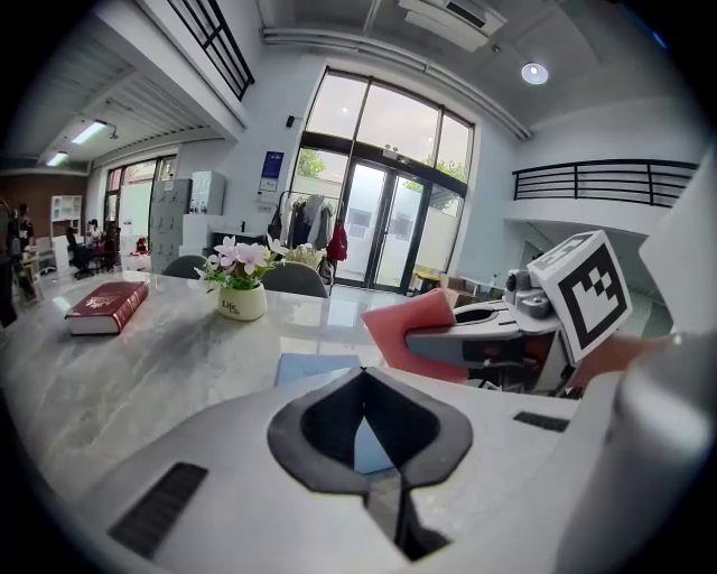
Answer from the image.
Depth-wise, the notebook at 313,367 or point 290,314: which comes first?
A: the notebook at 313,367
B: point 290,314
A: the notebook at 313,367

Depth-wise, point 487,176 or point 219,363: which comes first?
A: point 487,176
B: point 219,363
B: point 219,363

Depth-wise, point 499,322 or point 382,259: which comes first?
A: point 382,259
B: point 499,322
B: point 499,322

Compute the norm of the vector from the notebook at 313,367 to point 382,259.
A: 28.91 metres
B: 13.93 metres
C: 6.71 metres
D: 3.23 metres
D: 3.23 metres

Is point 356,194 nearer than 7 metres to the camera or not?
A: No
B: Yes
B: Yes

Please tell me the depth of point 297,137 as seen from the camera.
A: 4.58 metres
B: 9.28 metres
C: 2.26 metres
C: 2.26 metres

